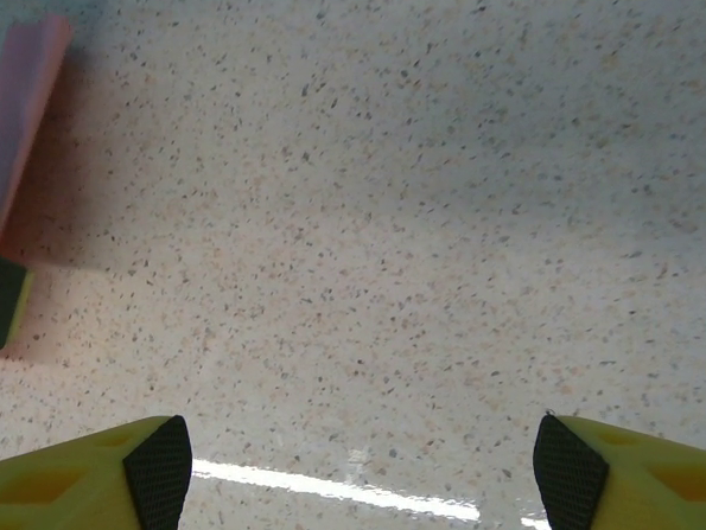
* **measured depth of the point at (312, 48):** 222 millimeters.
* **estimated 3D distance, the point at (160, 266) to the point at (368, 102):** 133 millimeters.
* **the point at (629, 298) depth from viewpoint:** 192 millimeters.
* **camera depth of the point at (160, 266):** 239 millimeters.
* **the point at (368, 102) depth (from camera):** 216 millimeters.
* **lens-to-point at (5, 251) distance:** 261 millimeters.
